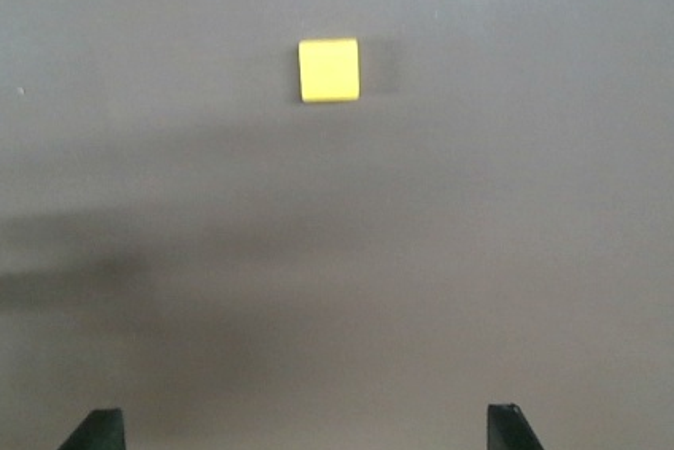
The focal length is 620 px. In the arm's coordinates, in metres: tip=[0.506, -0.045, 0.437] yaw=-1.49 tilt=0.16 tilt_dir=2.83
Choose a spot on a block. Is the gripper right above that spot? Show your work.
Block: pixel (331, 70)
Where the gripper would land: (358, 135)
Error right in the image: about -0.022 m
Error up in the image: about 0.065 m
Image right, in the arm's axes = (cos(yaw), sin(yaw)) = (cos(-1.49), sin(-1.49)) = (0.081, -0.997)
Image up, in the arm's axes = (-sin(yaw), cos(yaw)) = (0.997, 0.081)
Move = error right * image right + error up * image up = -0.022 * (0.081, -0.997) + 0.065 * (0.997, 0.081) = (0.063, 0.027) m
Goal = tip + move = (0.506, -0.045) + (0.063, 0.027) = (0.569, -0.018) m
Distance to move = sqrt(0.063^2 + 0.027^2) = 0.069 m
Lined up (within 0.02 m)? 0.069 >= 0.02, so no
